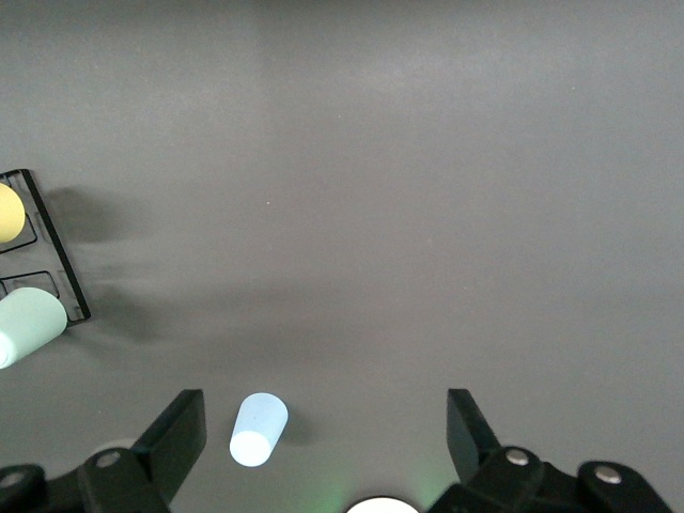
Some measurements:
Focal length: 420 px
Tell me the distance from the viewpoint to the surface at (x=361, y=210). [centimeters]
56.2 centimeters.
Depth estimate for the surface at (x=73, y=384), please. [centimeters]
64.3 centimeters.
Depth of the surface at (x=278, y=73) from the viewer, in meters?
0.521 meters.
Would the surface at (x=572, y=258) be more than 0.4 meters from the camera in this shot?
Yep.
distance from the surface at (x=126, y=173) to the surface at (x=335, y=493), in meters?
0.590 meters.
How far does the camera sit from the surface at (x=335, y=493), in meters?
0.680 meters.
